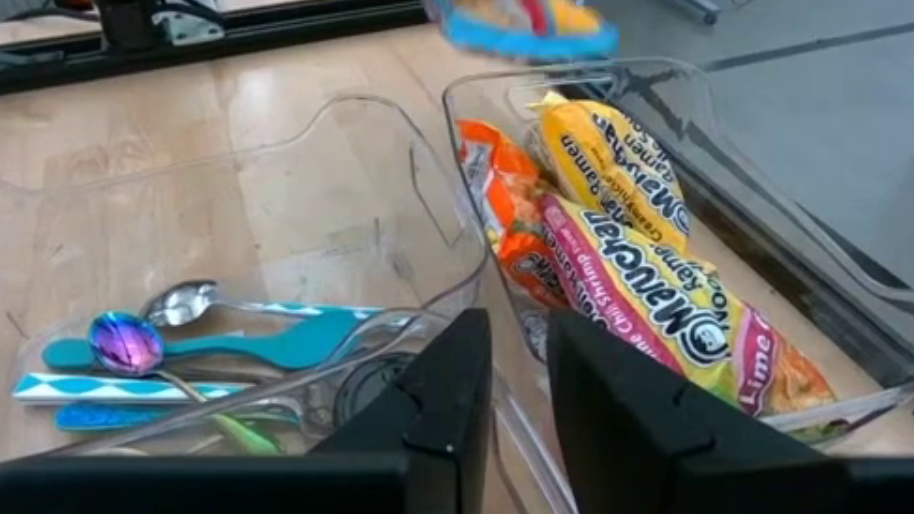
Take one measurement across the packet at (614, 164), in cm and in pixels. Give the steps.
True size ≈ 8.8 cm
Opposite edges: (535, 124), (682, 199)
Size in pixels = √((682 - 535)² + (199 - 124)²) = 165 px
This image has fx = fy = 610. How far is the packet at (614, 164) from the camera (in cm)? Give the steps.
Depth = focal length · true size / size in pixels = 610 · 8.8 / 165 = 32.5 cm
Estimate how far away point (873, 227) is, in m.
1.663
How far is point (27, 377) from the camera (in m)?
0.316
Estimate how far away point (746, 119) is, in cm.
208.4
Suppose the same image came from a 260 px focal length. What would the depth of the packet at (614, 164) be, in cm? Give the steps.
Depth = focal length · true size / size in pixels = 260 · 8.8 / 165 = 13.9 cm
